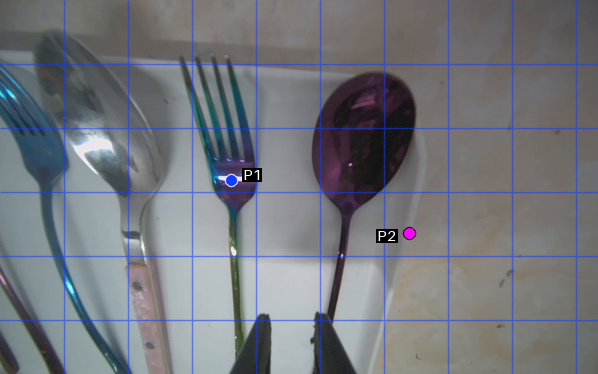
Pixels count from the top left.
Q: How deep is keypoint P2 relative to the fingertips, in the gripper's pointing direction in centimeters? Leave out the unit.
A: 2.7
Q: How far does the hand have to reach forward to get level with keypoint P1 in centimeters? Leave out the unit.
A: 2.9
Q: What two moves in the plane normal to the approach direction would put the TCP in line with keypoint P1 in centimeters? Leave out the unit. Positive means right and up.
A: [-3.6, 4.8]
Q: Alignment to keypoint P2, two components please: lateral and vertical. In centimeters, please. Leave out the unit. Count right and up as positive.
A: [5.3, 2.1]
